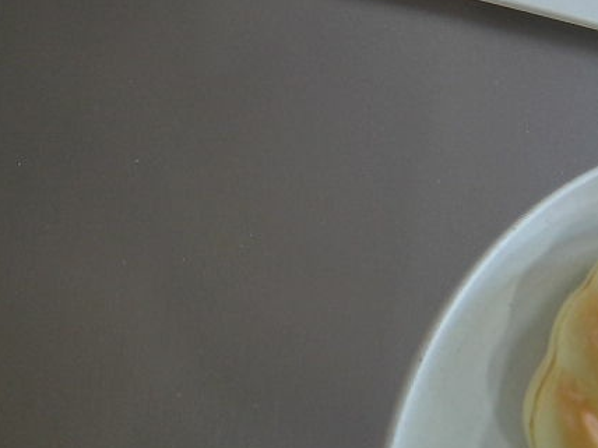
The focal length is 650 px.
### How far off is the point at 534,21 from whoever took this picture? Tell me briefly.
Relative to the camera, the point at 534,21 sits at a depth of 13.3 in.

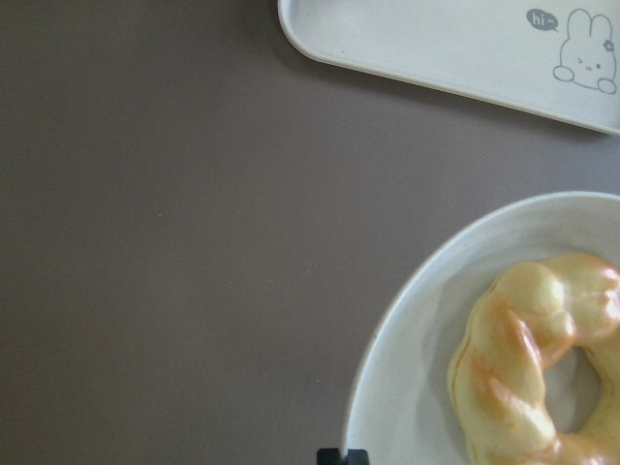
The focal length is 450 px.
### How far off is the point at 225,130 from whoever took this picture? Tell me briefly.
Relative to the camera, the point at 225,130 sits at a depth of 11.5 in.

